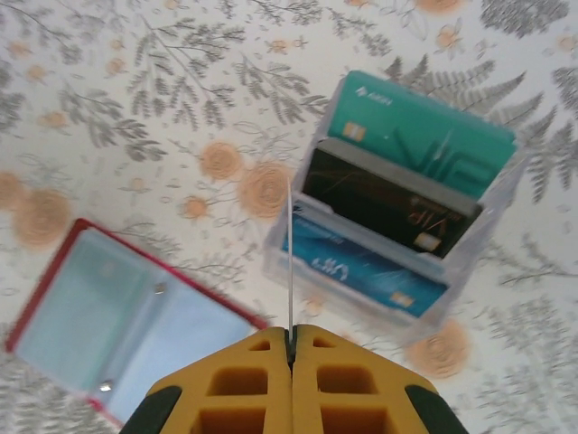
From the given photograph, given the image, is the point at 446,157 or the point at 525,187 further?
the point at 525,187

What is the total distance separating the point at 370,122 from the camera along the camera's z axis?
0.621 feet

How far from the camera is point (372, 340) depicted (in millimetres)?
226

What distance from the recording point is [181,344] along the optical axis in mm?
232

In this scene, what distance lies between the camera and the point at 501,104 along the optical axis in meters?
0.24

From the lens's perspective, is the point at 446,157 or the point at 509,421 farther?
the point at 509,421

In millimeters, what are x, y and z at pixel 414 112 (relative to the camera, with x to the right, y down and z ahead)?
(62, -52, 178)

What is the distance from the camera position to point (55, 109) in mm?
279

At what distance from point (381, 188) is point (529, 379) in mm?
152

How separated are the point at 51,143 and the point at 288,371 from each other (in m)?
0.29

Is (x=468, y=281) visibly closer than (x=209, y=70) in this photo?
Yes

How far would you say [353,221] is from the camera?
0.20 metres

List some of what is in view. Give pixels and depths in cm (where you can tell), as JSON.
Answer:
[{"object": "clear stand", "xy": [435, 265]}, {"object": "thin card", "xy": [361, 264], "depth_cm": 19.4}]

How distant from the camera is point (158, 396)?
0.06 m

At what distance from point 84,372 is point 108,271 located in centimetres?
6.7

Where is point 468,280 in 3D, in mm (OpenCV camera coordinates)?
(114, 41, 225)

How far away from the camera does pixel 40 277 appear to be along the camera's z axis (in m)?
0.26

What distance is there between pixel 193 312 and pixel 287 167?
116 mm
